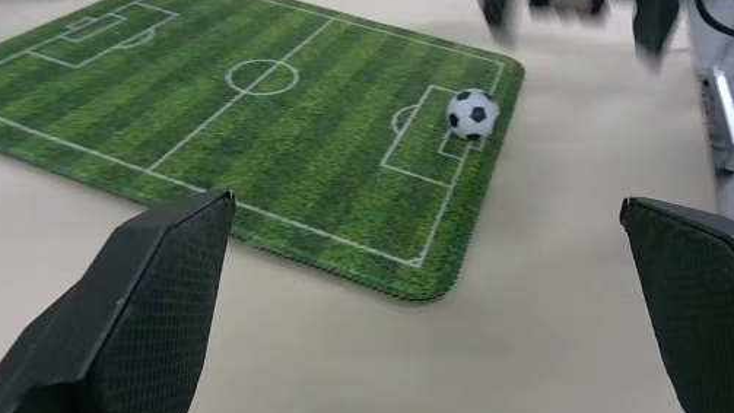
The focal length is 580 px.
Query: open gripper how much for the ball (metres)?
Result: 0.021
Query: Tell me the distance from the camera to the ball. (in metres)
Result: 0.244
